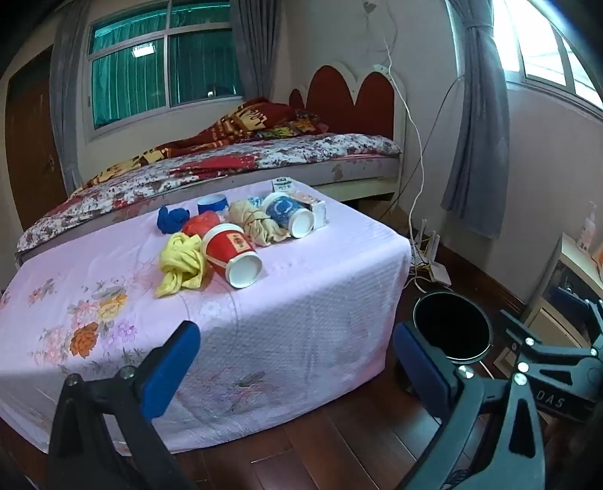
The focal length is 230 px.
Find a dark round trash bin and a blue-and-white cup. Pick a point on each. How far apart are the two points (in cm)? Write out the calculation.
Dark round trash bin: pixel (451, 322), depth ≈ 55.3 cm
Blue-and-white cup: pixel (292, 216), depth ≈ 38.7 cm
Offset in the image plane ≈ 53.8 cm
Depth offset = 55.3 − 38.7 = 16.6 cm
Straight-line distance = √(offset in the image plane² + depth offset²) = √(53.8² + 16.6²) = 56.3 cm
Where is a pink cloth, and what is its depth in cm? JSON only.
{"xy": [290, 342], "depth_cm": 34.6}
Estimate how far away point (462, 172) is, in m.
0.698
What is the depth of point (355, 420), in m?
0.490
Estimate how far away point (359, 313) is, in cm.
39.7
